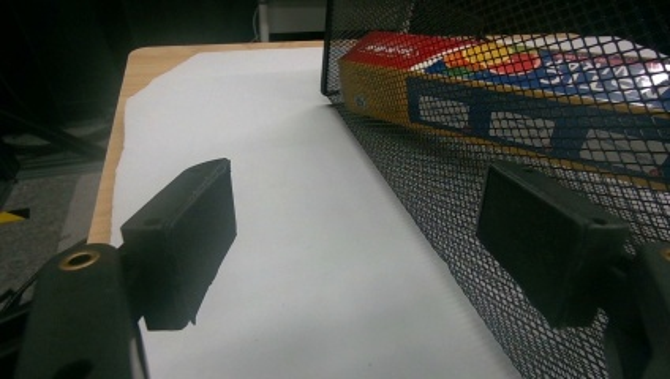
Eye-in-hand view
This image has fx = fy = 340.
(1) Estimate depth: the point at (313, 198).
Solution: 24.7 centimetres
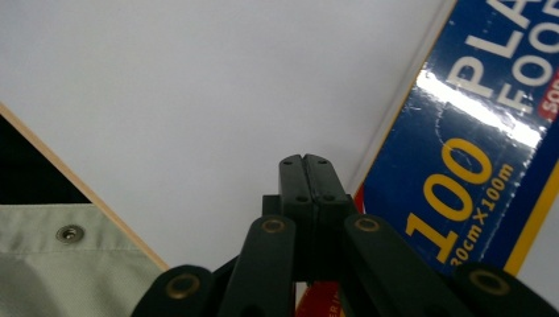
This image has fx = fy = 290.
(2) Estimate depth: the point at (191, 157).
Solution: 17.4 centimetres
